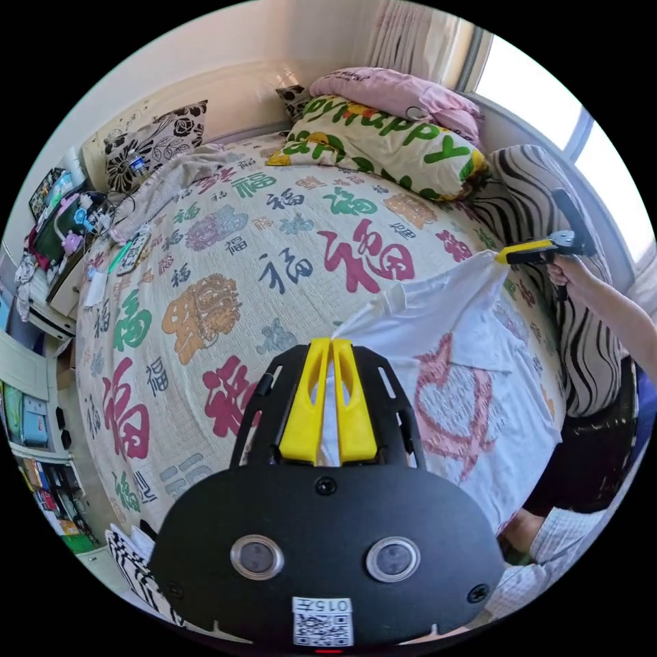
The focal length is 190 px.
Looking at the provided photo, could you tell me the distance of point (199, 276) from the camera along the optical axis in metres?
0.420

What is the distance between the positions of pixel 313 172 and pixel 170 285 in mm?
694

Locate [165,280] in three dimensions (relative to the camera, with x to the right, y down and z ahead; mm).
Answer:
(-472, -157, 414)

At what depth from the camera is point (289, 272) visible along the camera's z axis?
43.3 centimetres

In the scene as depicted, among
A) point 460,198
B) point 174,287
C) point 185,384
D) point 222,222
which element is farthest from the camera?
point 460,198

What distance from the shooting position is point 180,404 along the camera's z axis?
12.26 inches

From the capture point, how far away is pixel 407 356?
37.3 cm

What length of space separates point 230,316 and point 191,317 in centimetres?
11.0

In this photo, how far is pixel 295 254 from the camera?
1.490 feet

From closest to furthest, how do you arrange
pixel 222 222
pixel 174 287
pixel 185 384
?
pixel 185 384, pixel 174 287, pixel 222 222

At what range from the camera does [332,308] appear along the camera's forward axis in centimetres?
40.6

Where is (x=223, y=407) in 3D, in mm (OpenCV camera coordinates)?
(-207, 137, 321)

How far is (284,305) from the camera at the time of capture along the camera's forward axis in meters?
0.401

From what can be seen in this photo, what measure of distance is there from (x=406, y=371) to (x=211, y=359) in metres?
0.399

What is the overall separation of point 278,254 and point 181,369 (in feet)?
1.164

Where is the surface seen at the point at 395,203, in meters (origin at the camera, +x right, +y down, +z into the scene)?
(0.240, -0.490, 0.593)

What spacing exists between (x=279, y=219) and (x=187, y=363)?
1.517 ft

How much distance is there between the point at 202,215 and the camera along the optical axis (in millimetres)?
512

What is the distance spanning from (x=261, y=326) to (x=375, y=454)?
1.200 ft

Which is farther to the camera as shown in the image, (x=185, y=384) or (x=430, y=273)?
(x=430, y=273)

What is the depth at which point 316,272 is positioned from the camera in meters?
0.437

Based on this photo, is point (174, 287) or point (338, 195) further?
point (338, 195)
